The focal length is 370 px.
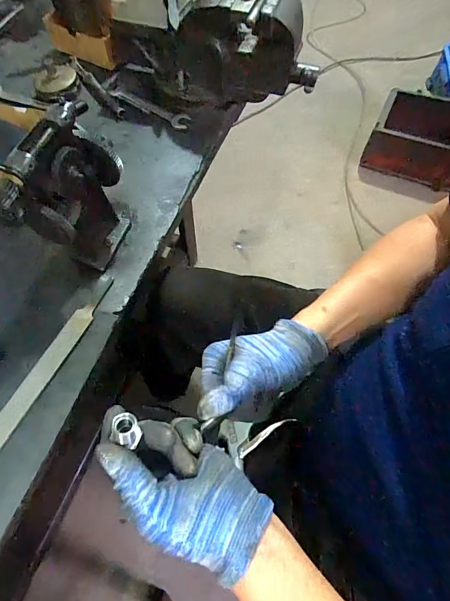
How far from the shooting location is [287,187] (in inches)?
51.45

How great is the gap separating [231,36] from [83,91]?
0.265 m

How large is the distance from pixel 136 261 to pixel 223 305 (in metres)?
0.180

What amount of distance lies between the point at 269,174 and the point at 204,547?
123.5 cm

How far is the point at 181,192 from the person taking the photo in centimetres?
52.1

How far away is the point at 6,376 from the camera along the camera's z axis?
395 mm

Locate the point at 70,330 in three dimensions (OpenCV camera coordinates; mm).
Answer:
(-179, 33, 412)

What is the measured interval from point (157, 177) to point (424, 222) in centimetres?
34.7

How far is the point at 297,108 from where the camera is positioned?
146.1 centimetres

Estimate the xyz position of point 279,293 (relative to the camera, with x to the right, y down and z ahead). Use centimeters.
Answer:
(8.1, -1.4, 58.1)

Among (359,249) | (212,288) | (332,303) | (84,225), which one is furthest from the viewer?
(359,249)

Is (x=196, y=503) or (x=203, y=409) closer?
(x=196, y=503)

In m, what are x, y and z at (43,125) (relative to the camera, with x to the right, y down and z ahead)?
(-0.177, -0.171, 0.325)

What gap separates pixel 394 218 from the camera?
134.3 cm

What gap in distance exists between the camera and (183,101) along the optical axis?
0.576m

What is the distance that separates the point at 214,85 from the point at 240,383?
49.8 cm

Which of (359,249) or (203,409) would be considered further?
(359,249)

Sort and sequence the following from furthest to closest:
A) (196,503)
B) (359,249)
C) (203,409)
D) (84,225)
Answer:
(359,249)
(84,225)
(203,409)
(196,503)

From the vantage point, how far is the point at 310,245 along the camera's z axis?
119.9 cm

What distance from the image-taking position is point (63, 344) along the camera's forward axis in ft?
1.329

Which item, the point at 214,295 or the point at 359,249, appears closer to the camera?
the point at 214,295

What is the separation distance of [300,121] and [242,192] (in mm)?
495

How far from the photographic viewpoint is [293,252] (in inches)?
47.01
